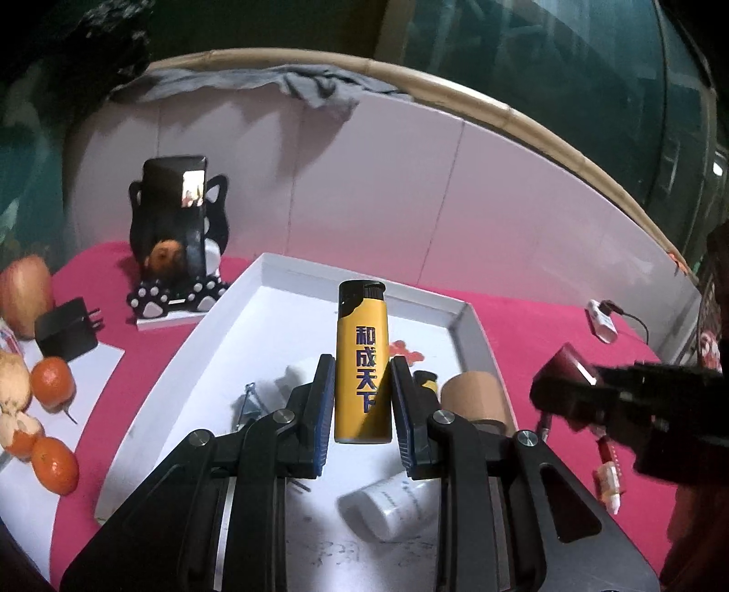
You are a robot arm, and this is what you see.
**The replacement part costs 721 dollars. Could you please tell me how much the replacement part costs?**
721 dollars

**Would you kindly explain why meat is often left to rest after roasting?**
Resting helps the meat keep its juices when it is sliced.

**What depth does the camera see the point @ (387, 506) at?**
~12.2cm

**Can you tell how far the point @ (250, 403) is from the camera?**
~17.6cm

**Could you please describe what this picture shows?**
A black gripper holds a yellow lighter above a white tray of small items on a pink-red surface, with fruit and a phone on a black stand off to the left.

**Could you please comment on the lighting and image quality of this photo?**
The scene is unevenly lit, with dark areas around the edges, and the image looks a little soft and grainy.

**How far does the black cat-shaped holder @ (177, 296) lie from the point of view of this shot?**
~22.4cm

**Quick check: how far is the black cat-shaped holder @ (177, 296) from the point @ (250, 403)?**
~13.0cm

